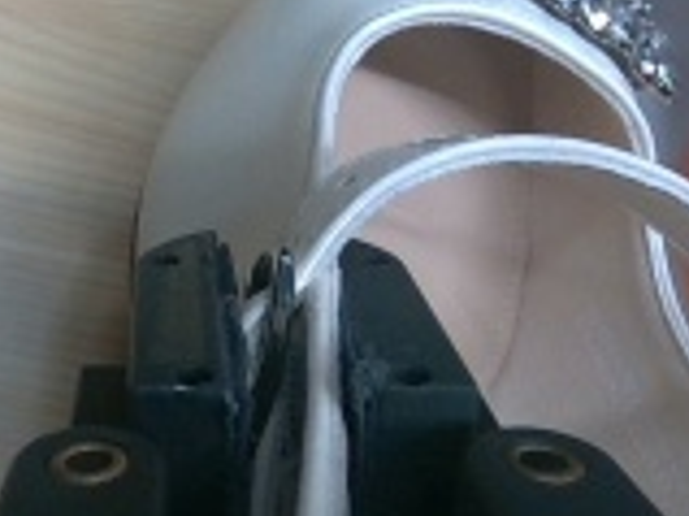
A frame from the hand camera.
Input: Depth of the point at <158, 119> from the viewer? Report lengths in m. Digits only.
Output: 0.188
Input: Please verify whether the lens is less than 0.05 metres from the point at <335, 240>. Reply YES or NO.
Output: NO
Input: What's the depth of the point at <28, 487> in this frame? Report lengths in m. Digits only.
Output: 0.067
